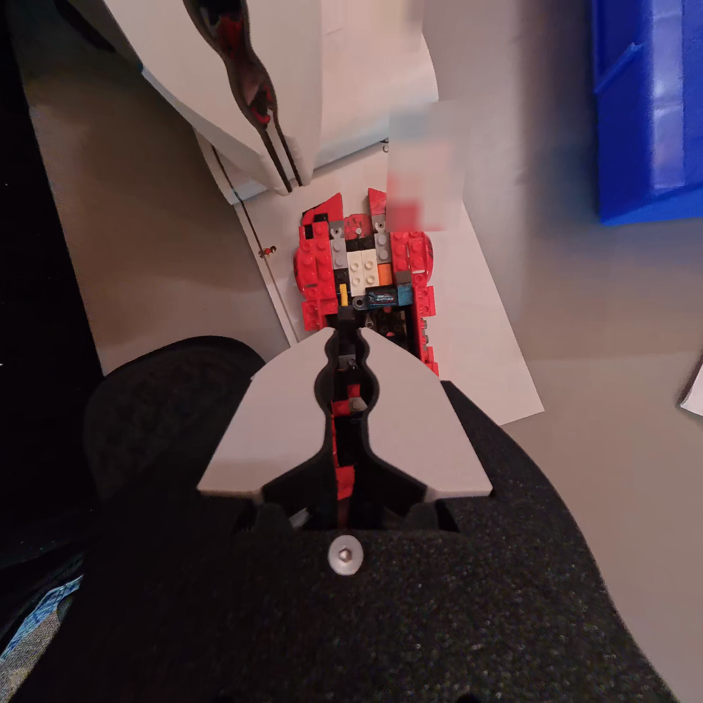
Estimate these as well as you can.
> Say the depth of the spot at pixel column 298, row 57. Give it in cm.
9.8 cm
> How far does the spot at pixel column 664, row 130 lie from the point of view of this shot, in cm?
11.6 cm
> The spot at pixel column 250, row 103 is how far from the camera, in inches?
5.8 in
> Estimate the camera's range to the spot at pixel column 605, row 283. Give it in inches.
6.7 in
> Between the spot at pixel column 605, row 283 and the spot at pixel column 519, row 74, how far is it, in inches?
5.0 in
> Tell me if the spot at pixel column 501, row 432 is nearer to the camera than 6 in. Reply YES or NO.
YES
